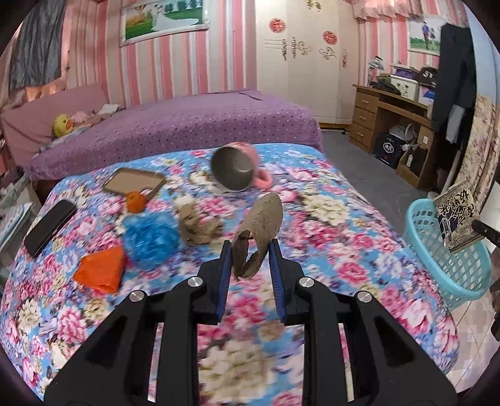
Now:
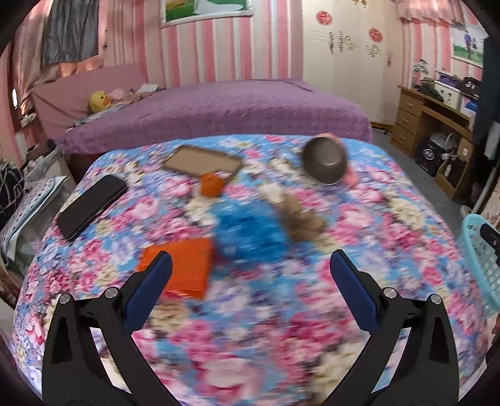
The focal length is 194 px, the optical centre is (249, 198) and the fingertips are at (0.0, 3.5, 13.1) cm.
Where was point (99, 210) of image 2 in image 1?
[54, 230]
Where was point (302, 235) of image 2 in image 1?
[197, 239]
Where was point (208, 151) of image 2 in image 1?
[140, 171]
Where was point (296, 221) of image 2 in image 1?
[186, 226]
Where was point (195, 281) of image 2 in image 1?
[106, 279]
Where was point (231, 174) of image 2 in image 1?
[153, 190]
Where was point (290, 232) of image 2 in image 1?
[186, 238]
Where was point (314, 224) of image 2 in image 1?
[206, 228]
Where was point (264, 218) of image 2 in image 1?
[161, 226]
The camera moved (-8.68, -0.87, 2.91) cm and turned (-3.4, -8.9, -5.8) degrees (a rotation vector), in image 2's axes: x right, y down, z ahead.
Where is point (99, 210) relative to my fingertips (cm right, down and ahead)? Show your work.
Same point in image 1: (54, 230)
Lens distortion: too large to triangulate
Estimated depth ≈ 23.8 cm
Right of the camera ≈ -23.9 cm
Down from the camera ≈ 1.9 cm
Offset = (right, down, depth) - fingertips = (-23.9, 1.9, 23.8) - (0.0, 3.5, 13.1) = (-23.9, -1.6, 10.7) cm
Between the fingers? no
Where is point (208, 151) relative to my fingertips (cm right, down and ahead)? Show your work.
Same point in image 1: (140, 171)
Lens distortion: too large to triangulate
Estimated depth ≈ 34.9 cm
Right of the camera ≈ -7.8 cm
Down from the camera ≈ -8.9 cm
Offset = (right, down, depth) - fingertips = (-7.8, -8.9, 34.9) - (0.0, 3.5, 13.1) = (-7.8, -12.4, 21.8) cm
Between the fingers? no
